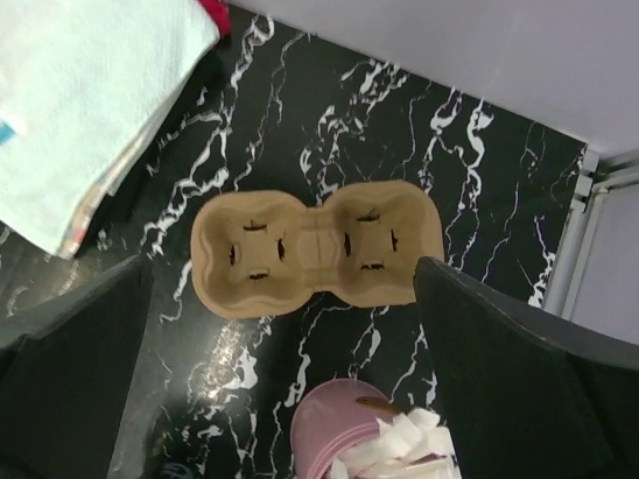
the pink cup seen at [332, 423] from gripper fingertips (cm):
24
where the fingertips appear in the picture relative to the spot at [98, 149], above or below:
below
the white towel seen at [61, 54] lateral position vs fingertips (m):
0.21 left
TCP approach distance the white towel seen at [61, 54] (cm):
30
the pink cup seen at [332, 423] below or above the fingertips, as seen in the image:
below
